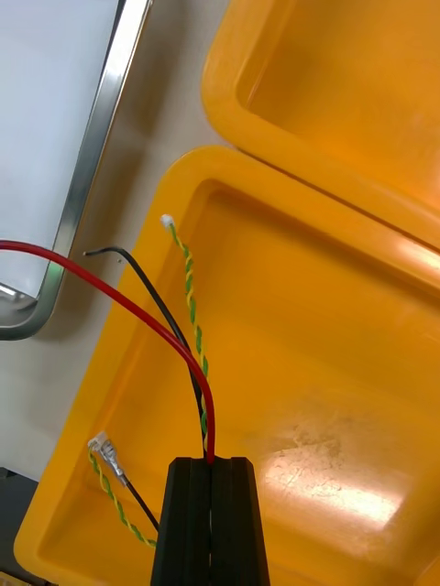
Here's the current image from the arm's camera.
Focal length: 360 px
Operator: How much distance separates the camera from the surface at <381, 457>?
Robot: 0.281 meters, roughly.
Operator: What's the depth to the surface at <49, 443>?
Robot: I'd say 0.301 meters.
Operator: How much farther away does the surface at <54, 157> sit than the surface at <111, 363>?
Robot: The surface at <54, 157> is farther by 0.031 meters.
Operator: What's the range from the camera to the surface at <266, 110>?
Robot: Approximately 0.216 meters.
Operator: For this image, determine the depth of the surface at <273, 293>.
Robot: I'd say 0.248 meters.
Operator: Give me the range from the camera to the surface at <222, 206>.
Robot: 0.234 meters from the camera.
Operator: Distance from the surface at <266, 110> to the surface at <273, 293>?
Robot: About 0.115 meters apart.
